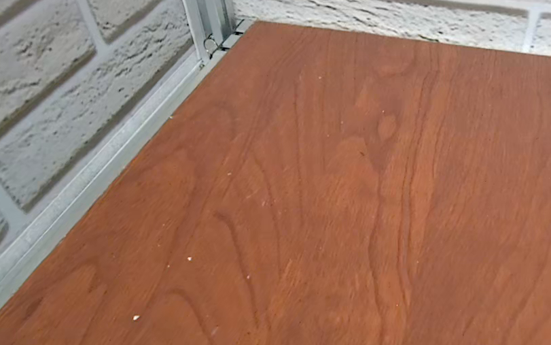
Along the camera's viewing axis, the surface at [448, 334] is 18.7 cm out.
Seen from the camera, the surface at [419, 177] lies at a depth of 26.3 cm.
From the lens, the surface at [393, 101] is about 32.1 cm away.
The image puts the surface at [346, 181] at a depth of 27.0 cm.
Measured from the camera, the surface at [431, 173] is 26.4 cm away.
